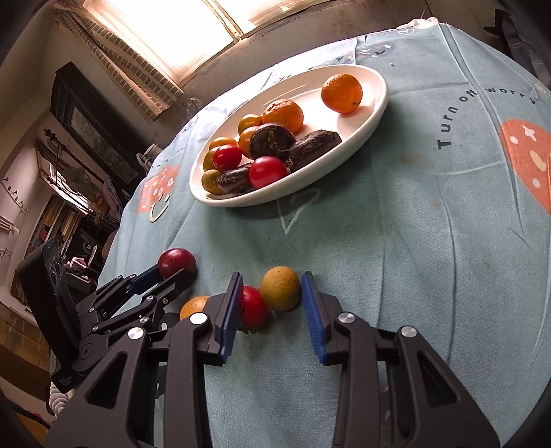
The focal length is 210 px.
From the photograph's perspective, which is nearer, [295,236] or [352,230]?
[352,230]

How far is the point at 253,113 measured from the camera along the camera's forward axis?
1.001 ft

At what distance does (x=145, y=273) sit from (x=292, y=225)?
16.0 centimetres

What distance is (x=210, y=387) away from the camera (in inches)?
4.69

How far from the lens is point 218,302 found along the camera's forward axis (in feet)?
0.300

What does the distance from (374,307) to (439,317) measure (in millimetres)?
38

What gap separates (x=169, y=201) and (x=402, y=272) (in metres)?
0.338

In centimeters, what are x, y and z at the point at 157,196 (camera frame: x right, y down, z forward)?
(-22.8, -5.7, 37.3)

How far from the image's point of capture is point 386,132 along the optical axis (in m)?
0.149

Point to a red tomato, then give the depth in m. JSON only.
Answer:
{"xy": [253, 311], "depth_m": 0.121}

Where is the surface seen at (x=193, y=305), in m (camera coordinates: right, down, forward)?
(-0.057, 0.057, 0.137)

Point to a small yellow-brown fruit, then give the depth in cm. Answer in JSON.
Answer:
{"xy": [280, 287], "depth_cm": 11.5}

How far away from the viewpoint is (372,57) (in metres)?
0.211

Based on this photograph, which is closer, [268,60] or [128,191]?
[268,60]

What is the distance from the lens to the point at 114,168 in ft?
4.644

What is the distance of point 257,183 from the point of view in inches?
6.68

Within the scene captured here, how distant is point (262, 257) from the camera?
16.2 cm

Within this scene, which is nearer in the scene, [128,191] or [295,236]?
[295,236]

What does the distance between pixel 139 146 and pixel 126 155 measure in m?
0.142
